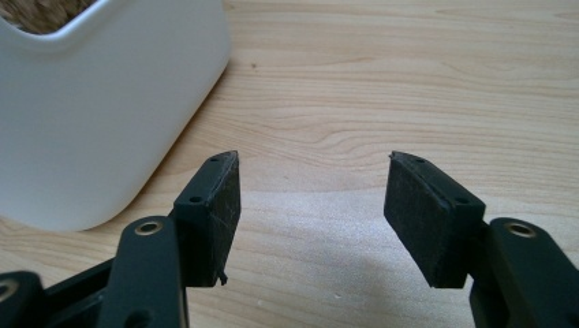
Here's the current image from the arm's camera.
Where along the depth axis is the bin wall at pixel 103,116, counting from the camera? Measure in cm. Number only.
12.1
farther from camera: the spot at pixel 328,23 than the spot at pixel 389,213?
Yep.
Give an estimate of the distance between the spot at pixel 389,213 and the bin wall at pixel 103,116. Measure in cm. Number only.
11.9
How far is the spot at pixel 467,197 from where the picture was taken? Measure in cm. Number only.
7.2
